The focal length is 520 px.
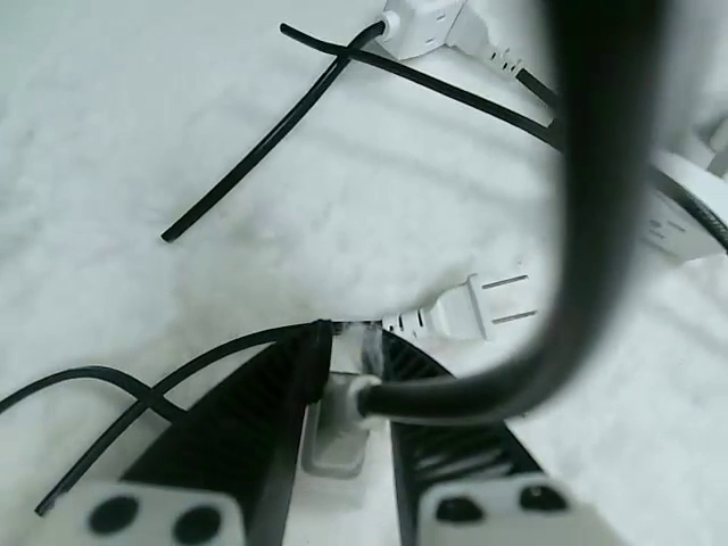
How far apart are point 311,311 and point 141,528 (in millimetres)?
128

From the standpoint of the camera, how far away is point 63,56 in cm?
26.9

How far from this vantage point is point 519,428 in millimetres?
174

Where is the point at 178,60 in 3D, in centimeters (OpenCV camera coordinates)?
(-9.2, -10.5, 26.5)

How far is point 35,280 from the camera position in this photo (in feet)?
0.668

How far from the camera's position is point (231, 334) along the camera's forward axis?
0.627 ft

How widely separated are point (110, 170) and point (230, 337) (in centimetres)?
10.2

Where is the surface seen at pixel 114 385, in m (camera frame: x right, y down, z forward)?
(-0.086, 0.042, 0.182)

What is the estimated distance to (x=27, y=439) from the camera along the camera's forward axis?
17.4 centimetres

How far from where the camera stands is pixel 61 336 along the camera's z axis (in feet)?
0.629

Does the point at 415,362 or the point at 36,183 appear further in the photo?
the point at 36,183

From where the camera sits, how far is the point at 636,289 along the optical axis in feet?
0.645

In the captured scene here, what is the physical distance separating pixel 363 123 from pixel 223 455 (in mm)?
183

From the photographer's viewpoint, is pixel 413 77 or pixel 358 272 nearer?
pixel 358 272

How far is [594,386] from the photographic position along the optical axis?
180 millimetres

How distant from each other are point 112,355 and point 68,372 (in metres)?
0.015

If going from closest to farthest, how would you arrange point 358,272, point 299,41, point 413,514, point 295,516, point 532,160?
point 413,514
point 295,516
point 358,272
point 532,160
point 299,41
